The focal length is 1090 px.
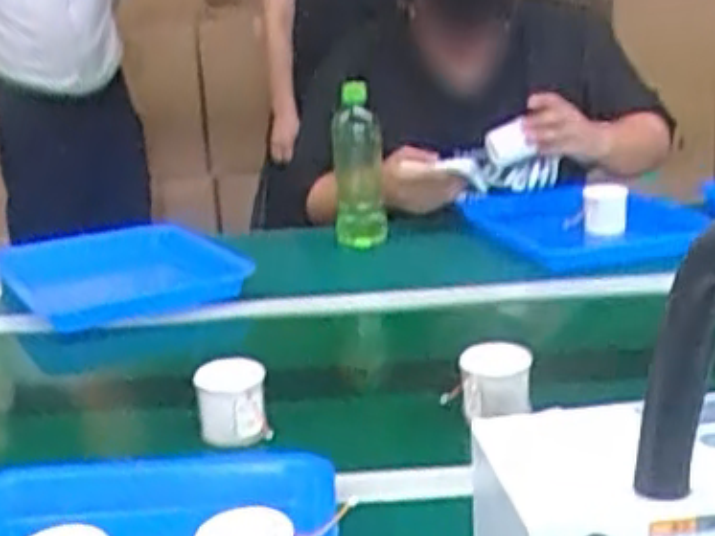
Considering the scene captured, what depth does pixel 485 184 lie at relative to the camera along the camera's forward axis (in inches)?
69.99

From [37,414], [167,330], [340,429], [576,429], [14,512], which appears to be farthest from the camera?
[37,414]

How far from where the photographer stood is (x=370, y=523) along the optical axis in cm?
74.0

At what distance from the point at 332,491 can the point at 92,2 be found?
2.101 metres

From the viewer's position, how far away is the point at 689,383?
52.6 centimetres

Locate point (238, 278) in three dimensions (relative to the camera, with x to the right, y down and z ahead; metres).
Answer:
(-0.144, 0.013, 1.318)

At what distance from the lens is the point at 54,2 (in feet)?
8.573

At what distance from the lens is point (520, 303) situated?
126.9 cm

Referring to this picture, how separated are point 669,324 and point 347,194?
3.280 feet

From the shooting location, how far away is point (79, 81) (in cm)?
266.6

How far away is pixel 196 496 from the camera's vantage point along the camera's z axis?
793 mm

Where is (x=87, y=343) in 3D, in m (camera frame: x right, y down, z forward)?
(-0.309, 0.087, 1.239)

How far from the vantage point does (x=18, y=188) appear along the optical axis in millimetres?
2661

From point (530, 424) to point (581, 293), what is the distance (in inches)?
21.54

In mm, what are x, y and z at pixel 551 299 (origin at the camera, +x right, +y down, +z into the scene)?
(219, 36, 1246)

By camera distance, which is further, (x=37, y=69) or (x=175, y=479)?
(x=37, y=69)

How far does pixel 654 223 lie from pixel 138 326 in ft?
2.033

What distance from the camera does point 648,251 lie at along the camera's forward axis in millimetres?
1345

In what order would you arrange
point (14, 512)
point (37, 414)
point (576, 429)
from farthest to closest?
point (37, 414) → point (14, 512) → point (576, 429)

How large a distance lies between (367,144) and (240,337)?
0.449 meters

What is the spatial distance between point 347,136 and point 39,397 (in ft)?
1.839

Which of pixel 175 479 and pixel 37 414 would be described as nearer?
pixel 175 479

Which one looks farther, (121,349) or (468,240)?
(468,240)
